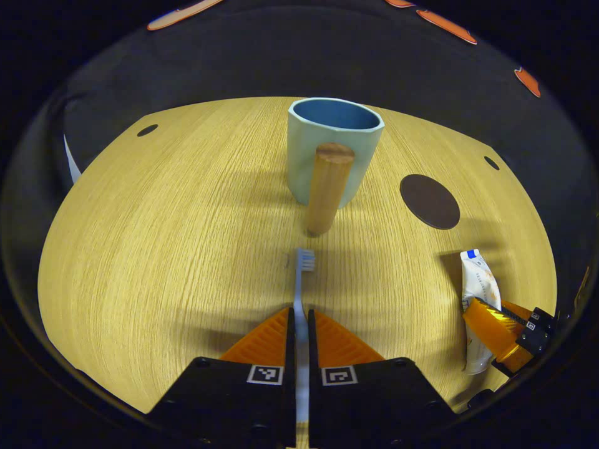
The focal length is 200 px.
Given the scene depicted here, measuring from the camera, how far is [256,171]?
222 millimetres

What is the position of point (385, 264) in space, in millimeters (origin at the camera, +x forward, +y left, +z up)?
(166, -79, -41)

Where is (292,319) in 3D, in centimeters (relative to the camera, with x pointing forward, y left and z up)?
(11.6, 0.5, -7.0)

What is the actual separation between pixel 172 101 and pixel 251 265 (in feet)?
1.694

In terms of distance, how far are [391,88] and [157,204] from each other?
499mm

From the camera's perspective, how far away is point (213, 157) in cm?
23.7

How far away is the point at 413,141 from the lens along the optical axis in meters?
0.288

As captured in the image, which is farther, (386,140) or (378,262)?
(386,140)

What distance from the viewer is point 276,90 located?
13.55 inches

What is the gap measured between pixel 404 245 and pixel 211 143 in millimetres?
298

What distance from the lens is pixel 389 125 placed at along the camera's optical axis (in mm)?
312

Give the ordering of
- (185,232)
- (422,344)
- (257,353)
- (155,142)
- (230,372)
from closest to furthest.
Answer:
(230,372) → (257,353) → (422,344) → (185,232) → (155,142)

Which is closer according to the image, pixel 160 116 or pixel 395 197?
pixel 395 197

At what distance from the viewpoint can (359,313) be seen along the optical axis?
5.57 inches

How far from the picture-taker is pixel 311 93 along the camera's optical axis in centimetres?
35.1

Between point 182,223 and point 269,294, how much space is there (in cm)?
12.0

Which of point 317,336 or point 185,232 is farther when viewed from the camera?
point 185,232

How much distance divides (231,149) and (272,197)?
0.384 ft

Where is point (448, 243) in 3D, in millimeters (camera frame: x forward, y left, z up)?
(179, -169, -23)

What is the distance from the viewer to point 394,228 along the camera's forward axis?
187 mm

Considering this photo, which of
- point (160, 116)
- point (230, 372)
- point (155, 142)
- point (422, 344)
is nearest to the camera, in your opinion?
point (230, 372)

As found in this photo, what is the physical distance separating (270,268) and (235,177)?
127mm

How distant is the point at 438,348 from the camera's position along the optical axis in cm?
11.8
